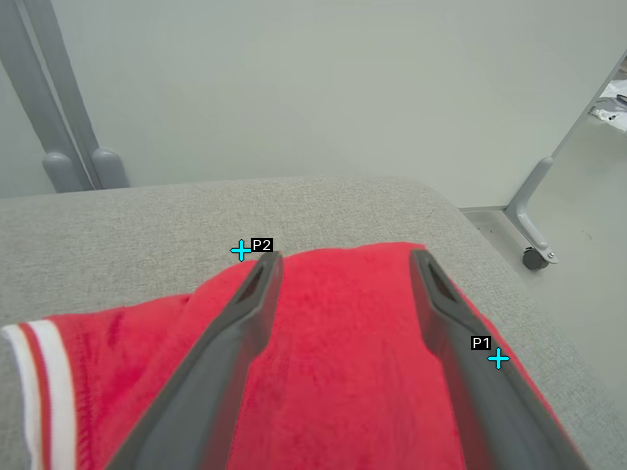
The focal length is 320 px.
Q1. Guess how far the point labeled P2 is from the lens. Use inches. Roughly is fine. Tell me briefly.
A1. The camera is 10 in from the point labeled P2.

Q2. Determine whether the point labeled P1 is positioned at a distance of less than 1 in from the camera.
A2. no

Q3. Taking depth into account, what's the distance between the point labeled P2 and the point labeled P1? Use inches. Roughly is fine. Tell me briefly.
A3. Best guess: 9 in.

